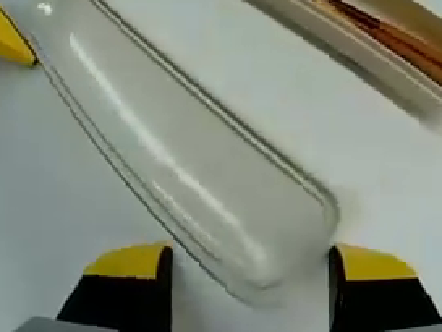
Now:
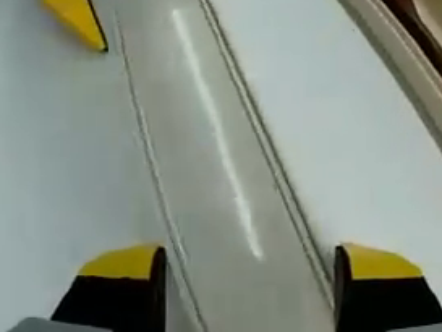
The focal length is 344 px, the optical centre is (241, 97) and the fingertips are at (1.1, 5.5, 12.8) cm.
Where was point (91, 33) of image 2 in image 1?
[20, 47]
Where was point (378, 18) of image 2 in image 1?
out of view
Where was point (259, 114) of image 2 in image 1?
[181, 70]
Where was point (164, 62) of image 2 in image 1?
[84, 58]
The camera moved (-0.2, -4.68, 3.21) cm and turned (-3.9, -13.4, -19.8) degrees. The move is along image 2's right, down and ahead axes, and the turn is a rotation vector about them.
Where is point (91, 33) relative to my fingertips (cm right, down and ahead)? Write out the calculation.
Same point in image 1: (20, 47)
Lens distortion: too large to triangulate
Depth by eye ~ 16.0 cm
Right of the camera ~ -7.6 cm
Down from the camera ~ -3.3 cm
From the fingertips = (right, down, depth) - fingertips = (-7.6, -3.3, 16.0) - (1.1, 5.5, 12.8) = (-8.7, -8.8, 3.2) cm
If I closed now, would that point be between the fingertips? no
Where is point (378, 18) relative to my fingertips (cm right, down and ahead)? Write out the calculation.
Same point in image 1: out of view, so can't triangulate
Depth by eye ~ 17.1 cm
Right of the camera ~ 7.3 cm
Down from the camera ~ -4.2 cm
From the fingertips = (right, down, depth) - fingertips = (7.3, -4.2, 17.1) - (1.1, 5.5, 12.8) = (6.2, -9.7, 4.3) cm
If I closed now, would that point be between the fingertips? no
